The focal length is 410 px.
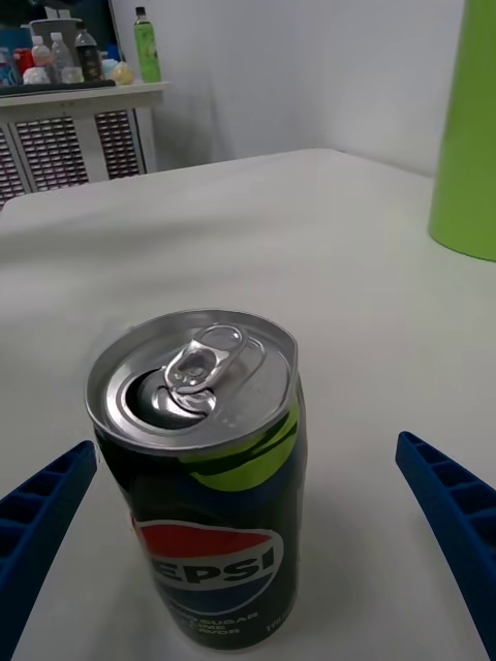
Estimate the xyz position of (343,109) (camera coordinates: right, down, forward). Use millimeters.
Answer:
(185, -416, 748)

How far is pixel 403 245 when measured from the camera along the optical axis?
0.402 metres

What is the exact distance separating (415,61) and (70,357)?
24.31 inches

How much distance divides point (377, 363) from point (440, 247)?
205mm

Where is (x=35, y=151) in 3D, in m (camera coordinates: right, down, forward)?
(-0.977, -0.858, 1.887)

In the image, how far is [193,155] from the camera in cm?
175.6

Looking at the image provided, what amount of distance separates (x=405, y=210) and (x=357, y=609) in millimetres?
456

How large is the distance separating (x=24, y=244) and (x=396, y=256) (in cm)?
41.8

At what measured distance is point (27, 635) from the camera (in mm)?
141

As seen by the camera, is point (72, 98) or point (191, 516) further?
point (72, 98)

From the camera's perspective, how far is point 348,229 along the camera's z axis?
44.7cm

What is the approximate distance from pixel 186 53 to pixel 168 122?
0.550 meters

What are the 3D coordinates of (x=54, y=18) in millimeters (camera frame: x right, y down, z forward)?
(-663, -1106, 1405)

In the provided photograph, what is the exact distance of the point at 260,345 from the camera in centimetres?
9.9

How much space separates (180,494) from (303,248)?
1.169 feet

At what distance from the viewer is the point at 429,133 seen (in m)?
0.588

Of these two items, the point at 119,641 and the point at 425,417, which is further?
the point at 425,417

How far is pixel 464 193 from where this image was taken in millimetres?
357

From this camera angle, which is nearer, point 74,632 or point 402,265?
point 74,632

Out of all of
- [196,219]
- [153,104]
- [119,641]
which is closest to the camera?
[119,641]

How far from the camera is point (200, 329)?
10.7 centimetres

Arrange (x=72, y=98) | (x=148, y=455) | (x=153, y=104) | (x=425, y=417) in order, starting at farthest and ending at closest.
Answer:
(x=153, y=104), (x=72, y=98), (x=425, y=417), (x=148, y=455)

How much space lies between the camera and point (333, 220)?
47.6 centimetres
